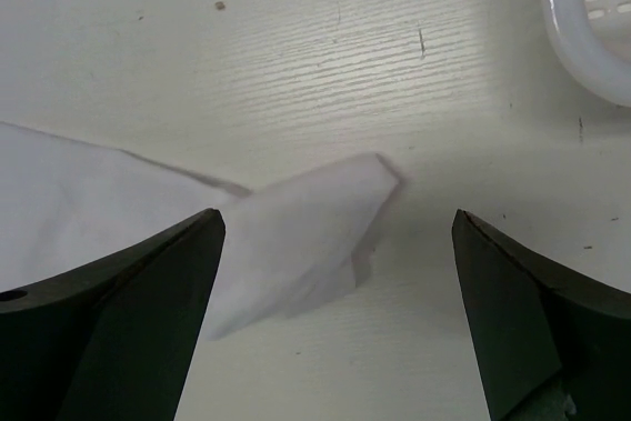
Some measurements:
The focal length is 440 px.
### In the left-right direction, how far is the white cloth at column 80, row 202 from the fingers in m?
0.189 left

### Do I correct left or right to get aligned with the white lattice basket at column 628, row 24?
right

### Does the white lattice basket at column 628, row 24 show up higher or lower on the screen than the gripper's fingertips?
higher

